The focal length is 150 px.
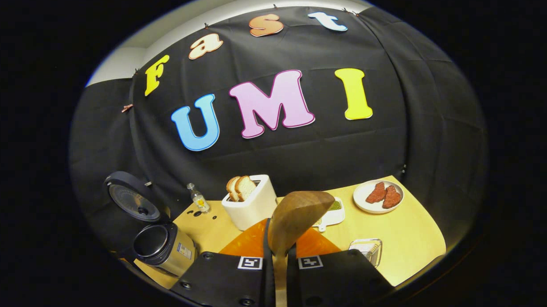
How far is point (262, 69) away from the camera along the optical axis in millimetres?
568

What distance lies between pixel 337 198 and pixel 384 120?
20.79 inches

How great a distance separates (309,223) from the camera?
0.225ft

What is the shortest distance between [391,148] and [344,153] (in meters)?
0.325

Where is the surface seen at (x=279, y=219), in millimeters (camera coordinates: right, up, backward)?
(3, -43, -75)

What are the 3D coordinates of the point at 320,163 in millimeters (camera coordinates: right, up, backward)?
(228, -53, -670)

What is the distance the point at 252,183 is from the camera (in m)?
0.492

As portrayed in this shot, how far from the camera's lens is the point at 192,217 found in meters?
0.608

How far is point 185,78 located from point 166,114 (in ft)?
0.889

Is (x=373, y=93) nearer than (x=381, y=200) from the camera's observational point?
No

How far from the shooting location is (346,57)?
0.502 meters

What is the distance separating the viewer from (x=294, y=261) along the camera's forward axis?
62 mm

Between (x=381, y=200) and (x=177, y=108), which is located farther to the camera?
(x=177, y=108)

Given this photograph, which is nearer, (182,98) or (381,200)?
(381,200)

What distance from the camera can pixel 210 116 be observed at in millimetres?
654

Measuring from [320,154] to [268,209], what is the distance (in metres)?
0.374

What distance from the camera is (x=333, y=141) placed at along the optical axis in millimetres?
635
